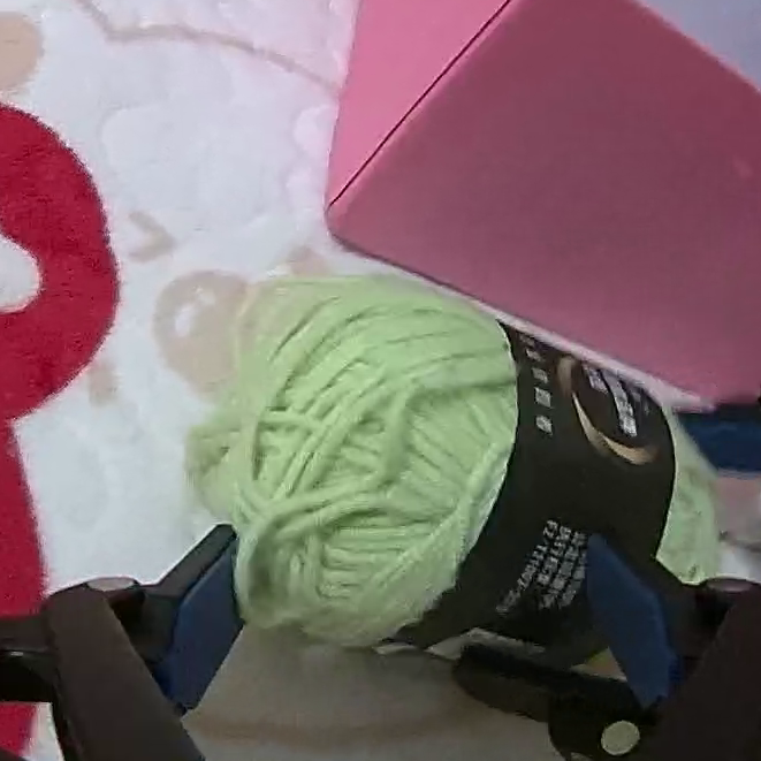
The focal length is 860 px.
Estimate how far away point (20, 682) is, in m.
0.085
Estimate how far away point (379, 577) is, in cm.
14.9
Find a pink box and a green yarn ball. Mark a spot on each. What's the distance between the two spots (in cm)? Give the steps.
Pink box: at (632, 113), depth: about 19.3 cm
Green yarn ball: at (350, 456), depth: about 14.6 cm
Gap across the image: about 9.6 cm
Depth gap = 19.3 - 14.6 = 4.7 cm
Total distance = sqrt(gap across the image^2 + depth gap^2) = sqrt(9.6^2 + 4.7^2) = 10.7 cm
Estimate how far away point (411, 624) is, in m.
0.156
